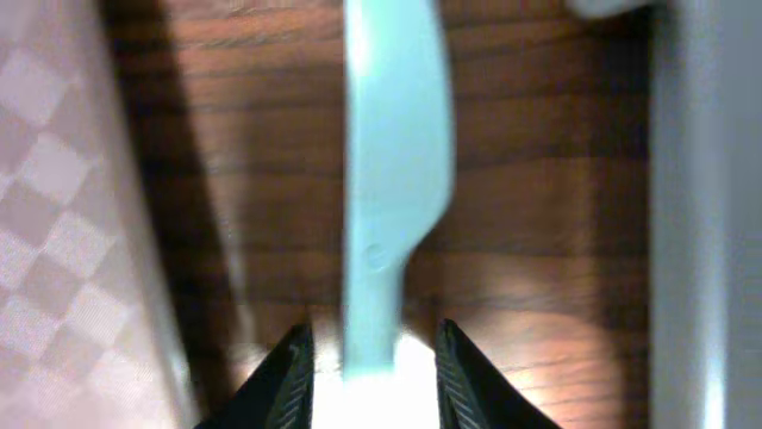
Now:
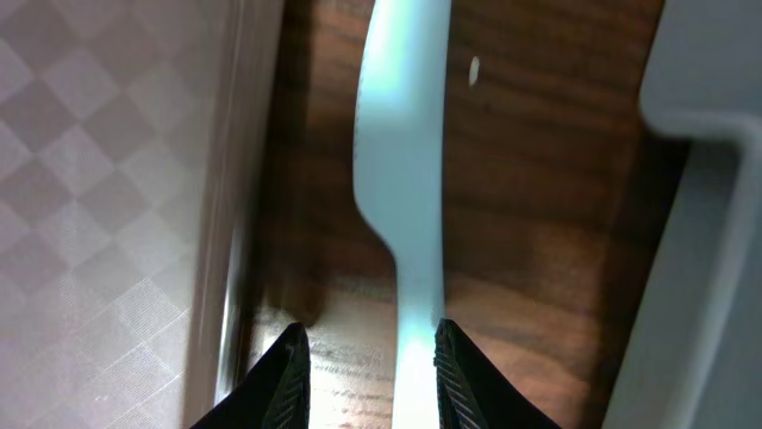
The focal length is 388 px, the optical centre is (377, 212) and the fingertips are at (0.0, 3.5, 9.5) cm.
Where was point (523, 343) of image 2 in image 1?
[526, 307]
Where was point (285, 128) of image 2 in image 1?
[172, 160]
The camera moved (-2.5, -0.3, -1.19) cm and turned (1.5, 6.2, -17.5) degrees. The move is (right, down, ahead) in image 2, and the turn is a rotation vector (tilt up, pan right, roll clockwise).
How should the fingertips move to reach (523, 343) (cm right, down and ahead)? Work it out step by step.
Match in image 1: (526, 307)
Lens distortion: small
Corrected for the turn = (526, 307) rotated by (-1.5, -6.2, 17.5) degrees = (446, 348)
Disparity in x = 446 - 523 = -77 px
Pixels from centre = 446 - 377 = 69 px
Depth = (focal length × move right - pixels from centre × move ahead) / disparity = (388 × (-2.5) - 69 × (-1.19)) / (-77) = (-970 - (-82.11)) / (-77) = -887.89 / (-77) = 11.5 cm
Right of the camera = (x - centre x) × depth / focal length = (523 - 377) × 11.5 / 388 = 4.3 cm
Down from the camera = (y - centre y) × depth / focal length = (343 - 212) × 11.5 / 388 = 3.9 cm
Offset = (right, down, depth) - fingertips = (4.3, 3.9, 11.5) - (0.0, 3.5, 9.5) = (4.3, 0.4, 2.0) cm
Between the fingers? no
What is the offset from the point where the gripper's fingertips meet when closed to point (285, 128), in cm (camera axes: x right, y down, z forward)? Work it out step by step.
Match in image 1: (172, 160)
Lens distortion: small
Corrected for the turn = (172, 160) rotated by (-1.5, -6.2, 17.5) degrees = (143, 98)
Disparity in x = 143 - 285 = -142 px
Pixels from centre = 143 - 377 = -234 px
Depth = (focal length × move right - pixels from centre × move ahead) / disparity = (388 × (-2.5) - (-234) × (-1.19)) / (-142) = (-970 - 278.46) / (-142) = -1248.46 / (-142) = 8.8 cm
Right of the camera = (x - centre x) × depth / focal length = (285 - 377) × 8.8 / 388 = -2.1 cm
Down from the camera = (y - centre y) × depth / focal length = (128 - 212) × 8.8 / 388 = -1.9 cm
Offset = (right, down, depth) - fingertips = (-2.1, -1.9, 8.8) - (0.0, 3.5, 9.5) = (-2.1, -5.4, -0.7) cm
Between the fingers? no
